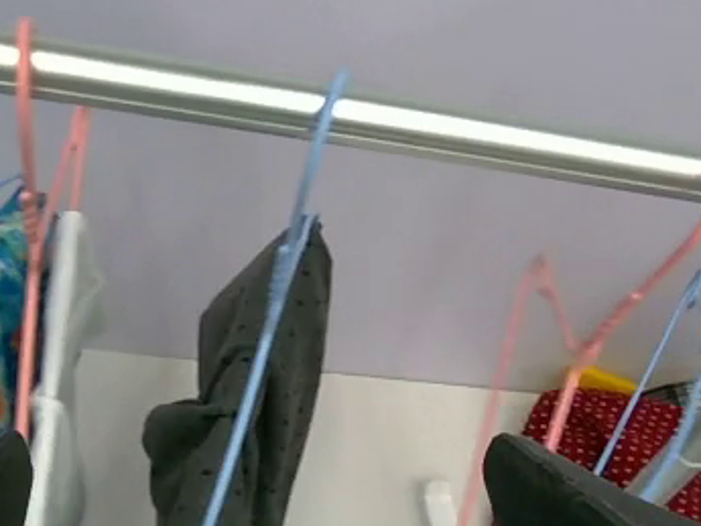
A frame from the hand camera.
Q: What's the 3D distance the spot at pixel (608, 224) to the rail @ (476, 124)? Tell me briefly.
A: Roughly 0.528 m.
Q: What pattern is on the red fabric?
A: Small white dots
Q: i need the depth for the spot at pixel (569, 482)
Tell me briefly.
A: Close to 0.116 m.
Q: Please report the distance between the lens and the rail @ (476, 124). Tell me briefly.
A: The depth is 0.281 m.
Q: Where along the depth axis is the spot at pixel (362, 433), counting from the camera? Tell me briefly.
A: Its depth is about 0.844 m.
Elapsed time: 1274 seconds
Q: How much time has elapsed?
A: 1274 seconds have elapsed.
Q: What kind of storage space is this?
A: Wardrobe
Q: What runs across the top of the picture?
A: It is a shiny metal rail.
